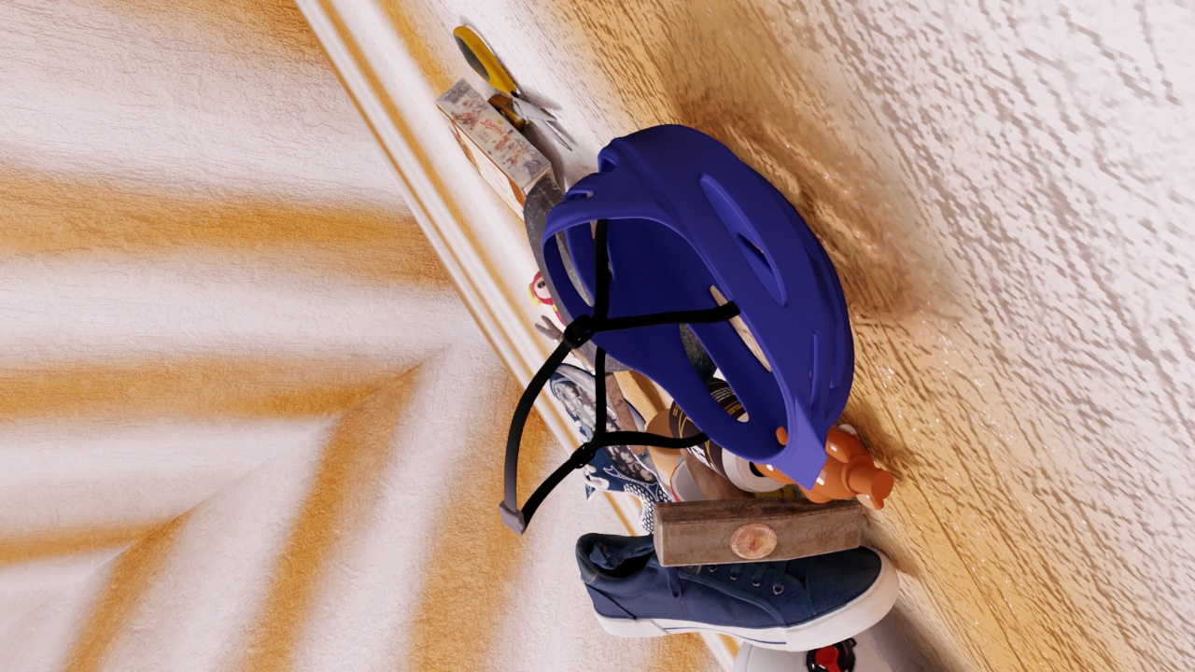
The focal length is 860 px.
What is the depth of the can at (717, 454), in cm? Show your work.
Endpoints: (709, 381), (778, 490)
Real span ~ 10.8 cm
Apparent span = sqrt((778 - 709)**2 + (490 - 381)**2) = 129 px
Depth = focal length * real span / apparent span = 860 * 10.8 / 129 = 72.0 cm
